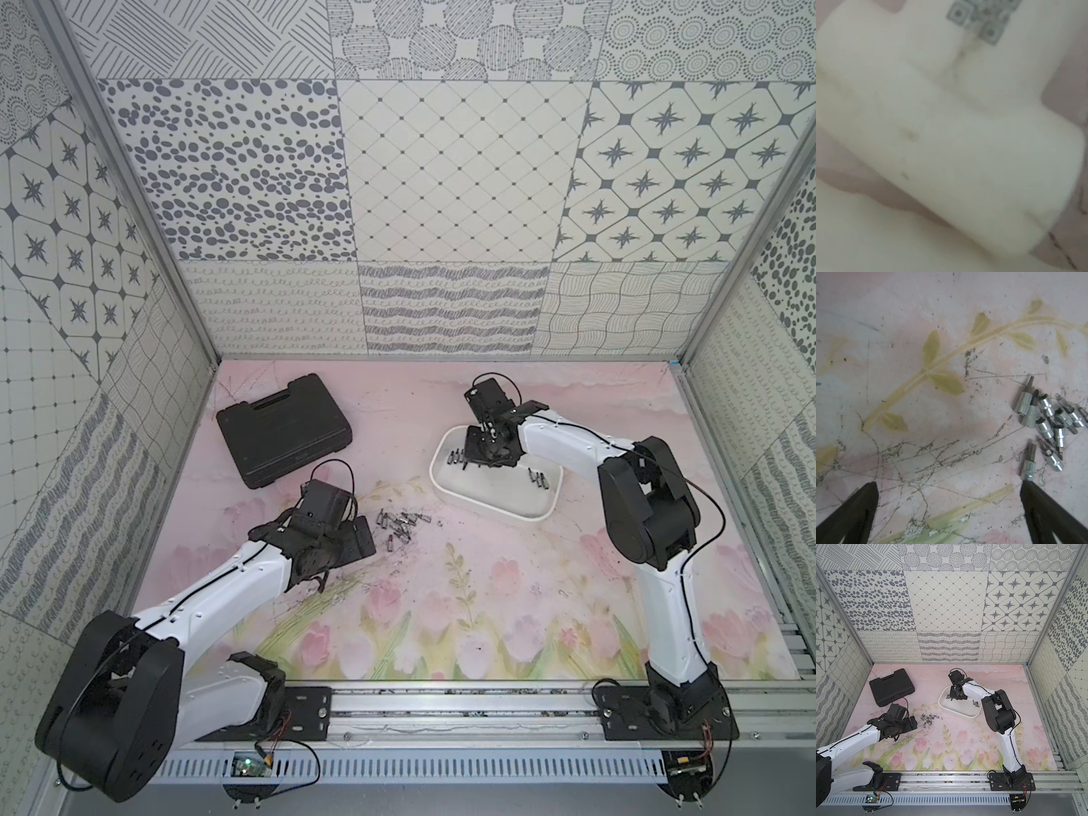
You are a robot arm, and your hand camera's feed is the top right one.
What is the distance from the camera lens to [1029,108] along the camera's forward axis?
3.03 inches

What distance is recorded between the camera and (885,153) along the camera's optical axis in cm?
7.4

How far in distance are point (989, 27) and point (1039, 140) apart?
0.079 ft

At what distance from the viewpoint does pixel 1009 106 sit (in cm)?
7.3

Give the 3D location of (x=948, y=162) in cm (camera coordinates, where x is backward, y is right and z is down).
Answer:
(-7.3, -0.1, 0.5)

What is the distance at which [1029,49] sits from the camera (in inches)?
2.76

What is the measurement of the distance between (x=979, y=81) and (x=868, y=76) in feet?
0.075

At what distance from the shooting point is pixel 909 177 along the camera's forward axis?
7.6 centimetres

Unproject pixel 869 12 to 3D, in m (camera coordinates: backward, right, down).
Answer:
(-0.074, -0.019, -0.027)

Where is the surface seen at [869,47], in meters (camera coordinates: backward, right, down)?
(-0.070, -0.018, -0.018)

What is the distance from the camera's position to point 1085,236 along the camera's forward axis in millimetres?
114

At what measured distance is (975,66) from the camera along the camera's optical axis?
2.68 inches

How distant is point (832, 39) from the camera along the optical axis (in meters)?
0.070

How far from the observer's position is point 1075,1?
0.071 meters
